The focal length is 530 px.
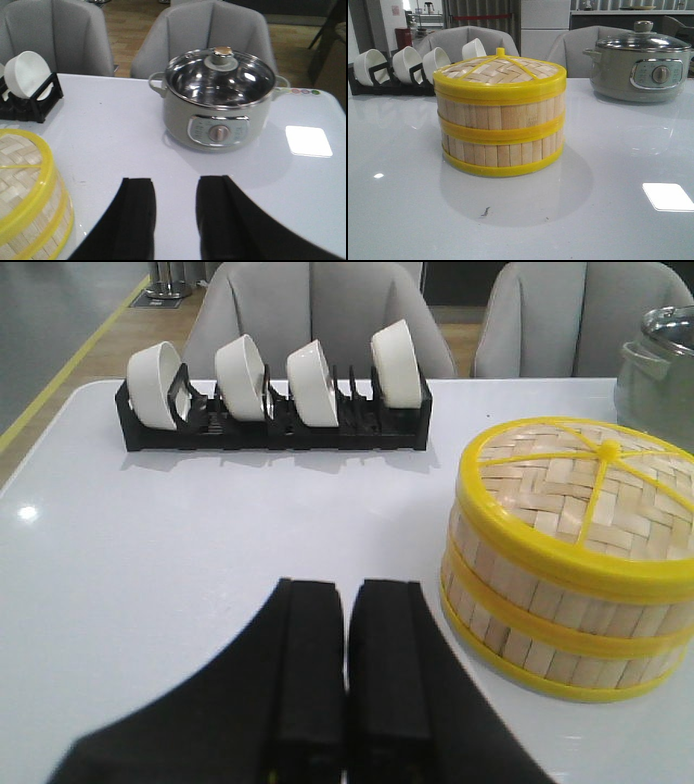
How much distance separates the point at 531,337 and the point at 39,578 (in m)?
0.936

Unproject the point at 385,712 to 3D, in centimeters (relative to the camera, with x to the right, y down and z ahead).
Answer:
(0.5, 3.0, 7.6)

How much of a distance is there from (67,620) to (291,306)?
2.315ft

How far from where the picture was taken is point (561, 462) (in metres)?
0.434

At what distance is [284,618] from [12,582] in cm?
52.5

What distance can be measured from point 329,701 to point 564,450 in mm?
417

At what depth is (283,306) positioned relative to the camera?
0.985 meters

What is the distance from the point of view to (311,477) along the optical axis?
675 mm

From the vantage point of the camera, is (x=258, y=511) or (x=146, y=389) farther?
(x=146, y=389)

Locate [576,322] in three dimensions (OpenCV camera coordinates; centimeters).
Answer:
(45.5, -35.0, 106.7)

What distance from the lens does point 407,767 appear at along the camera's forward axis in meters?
0.071

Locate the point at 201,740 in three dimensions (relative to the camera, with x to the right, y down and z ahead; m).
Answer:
(-0.018, 0.029, 0.065)

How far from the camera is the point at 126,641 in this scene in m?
0.466

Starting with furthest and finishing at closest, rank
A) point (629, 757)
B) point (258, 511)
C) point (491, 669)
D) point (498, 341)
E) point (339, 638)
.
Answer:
point (498, 341)
point (258, 511)
point (491, 669)
point (629, 757)
point (339, 638)

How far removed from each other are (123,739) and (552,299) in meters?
1.146

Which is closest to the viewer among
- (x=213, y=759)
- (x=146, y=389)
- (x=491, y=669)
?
(x=213, y=759)

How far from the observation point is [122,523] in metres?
0.592

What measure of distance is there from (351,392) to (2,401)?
246.0 cm

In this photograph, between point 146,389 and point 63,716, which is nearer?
point 63,716

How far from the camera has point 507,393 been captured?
0.884m

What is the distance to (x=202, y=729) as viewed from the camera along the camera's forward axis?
2.62 inches

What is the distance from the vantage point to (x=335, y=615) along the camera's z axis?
0.101m

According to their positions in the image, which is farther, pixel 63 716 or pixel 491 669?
pixel 491 669
